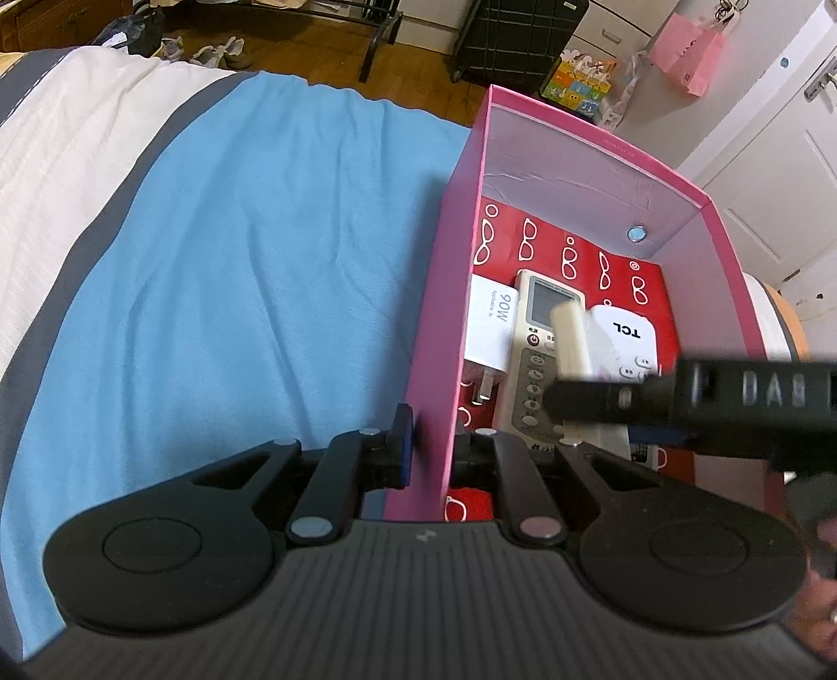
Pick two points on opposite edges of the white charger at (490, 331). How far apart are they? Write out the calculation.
Physical size ≈ 7.1 cm
Opposite edges: (483, 403), (495, 282)
Size in pixels = √((495 − 483)² + (403 − 282)²) = 122 px
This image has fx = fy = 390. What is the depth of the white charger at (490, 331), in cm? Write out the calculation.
Distance from the camera = focal length × physical size / size in pixels = 390 × 7.1 / 122 = 22.7 cm
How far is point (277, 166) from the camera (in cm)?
27.2
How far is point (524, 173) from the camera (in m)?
0.274
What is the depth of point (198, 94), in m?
0.289
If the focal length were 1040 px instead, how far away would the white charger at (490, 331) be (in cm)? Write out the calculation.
Distance from the camera = focal length × physical size / size in pixels = 1040 × 7.1 / 122 = 60.5 cm
